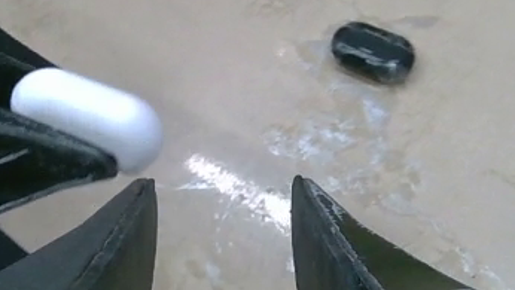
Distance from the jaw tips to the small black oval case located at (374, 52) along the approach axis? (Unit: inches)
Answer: About 9.5 inches.
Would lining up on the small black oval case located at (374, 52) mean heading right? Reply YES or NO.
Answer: YES.
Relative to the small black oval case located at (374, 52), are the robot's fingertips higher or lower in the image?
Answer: Lower.
